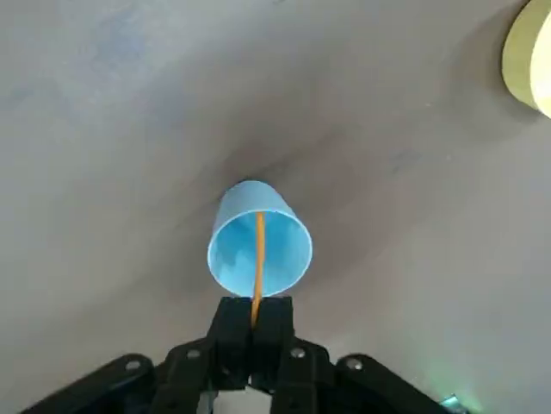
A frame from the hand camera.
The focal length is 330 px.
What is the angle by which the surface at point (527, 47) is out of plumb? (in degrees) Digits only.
13
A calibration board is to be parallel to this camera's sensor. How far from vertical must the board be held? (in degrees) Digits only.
63
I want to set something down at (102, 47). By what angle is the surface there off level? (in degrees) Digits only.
0
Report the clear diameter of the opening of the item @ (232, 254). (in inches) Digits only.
2.8
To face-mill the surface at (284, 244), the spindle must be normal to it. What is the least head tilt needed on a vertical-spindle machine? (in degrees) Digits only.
82
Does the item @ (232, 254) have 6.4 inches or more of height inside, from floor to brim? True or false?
False
